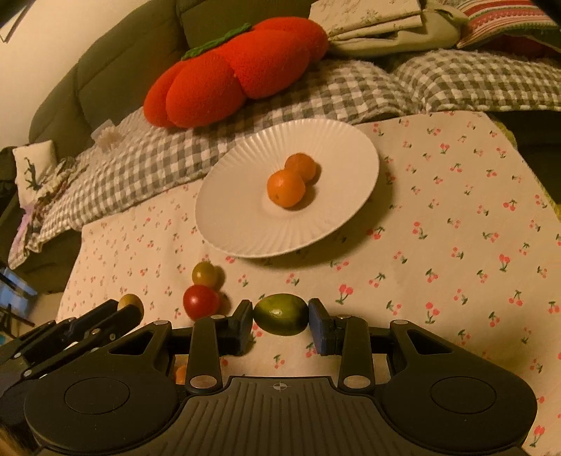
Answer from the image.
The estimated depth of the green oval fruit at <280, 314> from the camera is 13.0 centimetres.
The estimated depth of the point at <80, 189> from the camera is 49.7 centimetres.
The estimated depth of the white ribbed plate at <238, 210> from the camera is 30.3 centimetres.
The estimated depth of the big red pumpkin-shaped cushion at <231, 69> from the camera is 30.9 centimetres.
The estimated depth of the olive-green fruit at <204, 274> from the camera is 26.1 centimetres.
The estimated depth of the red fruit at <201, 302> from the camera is 23.5 centimetres.
